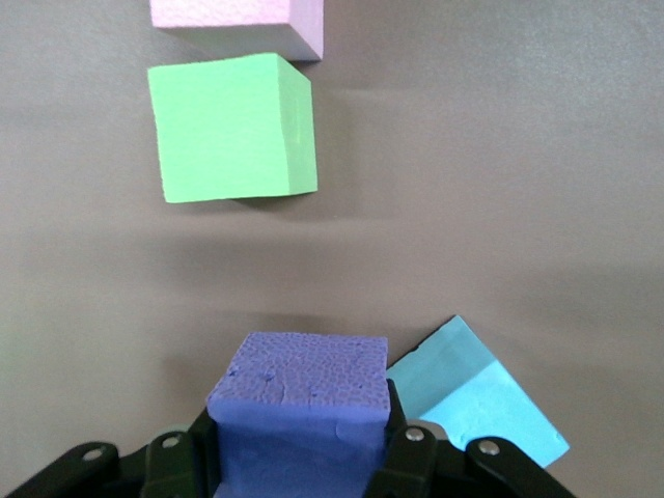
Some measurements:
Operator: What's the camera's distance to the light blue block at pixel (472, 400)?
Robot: ~17.7 cm
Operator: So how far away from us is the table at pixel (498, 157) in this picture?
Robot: ~21.1 cm
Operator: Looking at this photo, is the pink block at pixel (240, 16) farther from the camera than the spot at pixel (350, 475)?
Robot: Yes
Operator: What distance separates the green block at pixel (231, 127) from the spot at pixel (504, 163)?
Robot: ~14.0 cm
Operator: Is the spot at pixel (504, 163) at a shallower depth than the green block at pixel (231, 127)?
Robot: No
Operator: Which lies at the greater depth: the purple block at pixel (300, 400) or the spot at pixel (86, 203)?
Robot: The spot at pixel (86, 203)
